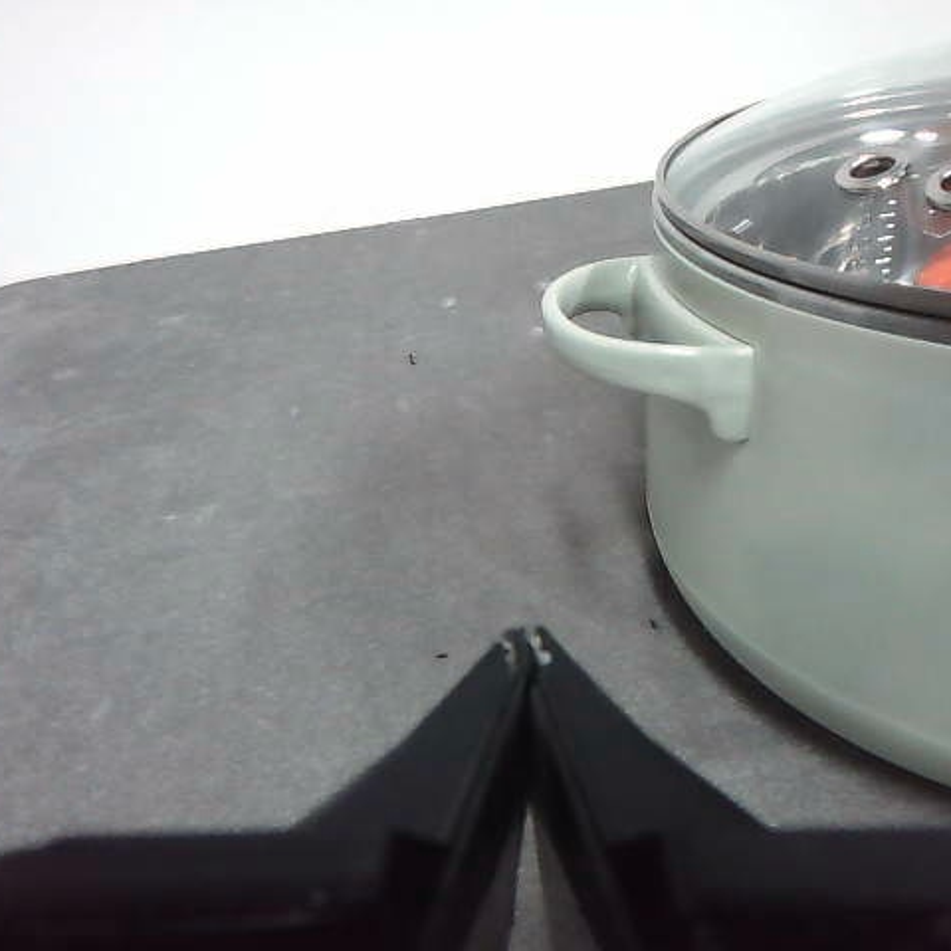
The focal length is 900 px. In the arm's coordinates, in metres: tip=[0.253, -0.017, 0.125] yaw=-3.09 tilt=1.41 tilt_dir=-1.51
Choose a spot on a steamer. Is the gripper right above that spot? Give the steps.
Steamer: at (888, 537)
Spot straight below the gripper: below the picture
Offset right in the picture ≈ 0.074 m
Offset up in the picture ≈ 0.057 m
Picture right, in the arm's axes = (cos(yaw), sin(yaw)) = (cos(-3.09), sin(-3.09)) = (-0.999, -0.052)
Picture up, in the arm's axes = (-sin(yaw), cos(yaw)) = (0.052, -0.999)
Move = offset right × picture right + offset up × picture up = 0.074 × (-0.999, -0.052) + 0.057 × (0.052, -0.999) = (-0.071, -0.061) m
Goal = tip + move = (0.253, -0.017) + (-0.071, -0.061) = (0.182, -0.078) m
Distance to move = √((-0.071)² + (-0.061)²) = 0.094 m
Lined up (within 0.02 m)? 0.094 ≥ 0.02, so no
